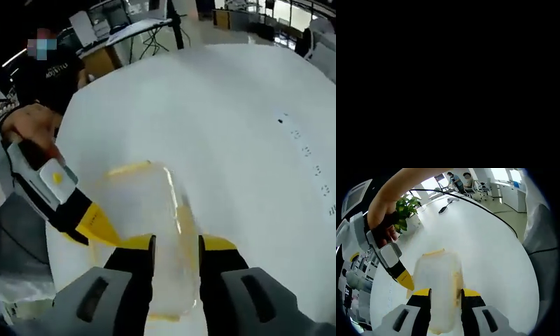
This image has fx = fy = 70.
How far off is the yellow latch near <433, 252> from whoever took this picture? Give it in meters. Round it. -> Maybe 0.28m.
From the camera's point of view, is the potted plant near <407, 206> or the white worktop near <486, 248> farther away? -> The farther one is the potted plant.
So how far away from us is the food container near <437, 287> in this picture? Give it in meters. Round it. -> Somewhere near 0.19m.
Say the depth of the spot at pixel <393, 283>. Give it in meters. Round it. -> I'd say 0.29m.
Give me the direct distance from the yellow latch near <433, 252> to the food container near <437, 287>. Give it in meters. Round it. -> The distance is about 0.14m.
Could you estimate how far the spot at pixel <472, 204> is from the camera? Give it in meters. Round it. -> Estimated at 0.41m.
